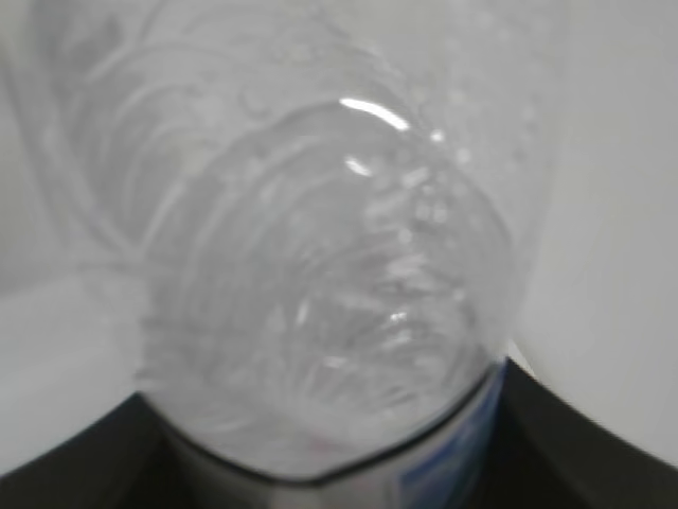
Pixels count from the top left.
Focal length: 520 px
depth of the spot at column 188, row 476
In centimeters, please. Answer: Approximately 8.7 centimeters.
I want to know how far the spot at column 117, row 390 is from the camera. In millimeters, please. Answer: Approximately 263 millimeters.
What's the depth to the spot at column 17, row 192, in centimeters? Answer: Approximately 27.9 centimeters.
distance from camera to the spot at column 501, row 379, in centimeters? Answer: Approximately 9.3 centimeters.
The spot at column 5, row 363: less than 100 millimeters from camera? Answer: No.
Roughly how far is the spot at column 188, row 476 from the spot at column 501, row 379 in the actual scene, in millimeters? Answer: Approximately 56 millimeters.
